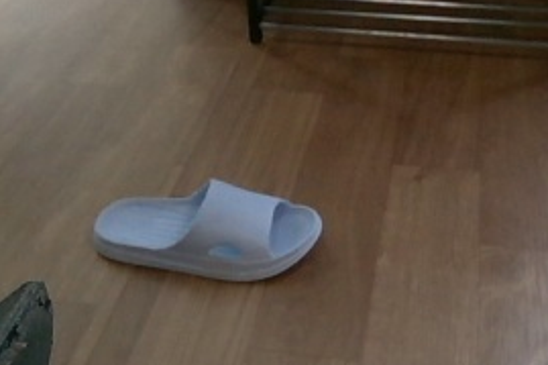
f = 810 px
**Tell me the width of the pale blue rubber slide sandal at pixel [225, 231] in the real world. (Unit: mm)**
Approximately 100 mm.

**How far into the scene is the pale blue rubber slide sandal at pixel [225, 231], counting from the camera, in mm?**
Approximately 836 mm.

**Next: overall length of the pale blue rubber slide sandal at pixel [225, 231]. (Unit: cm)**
Approximately 23.3 cm.

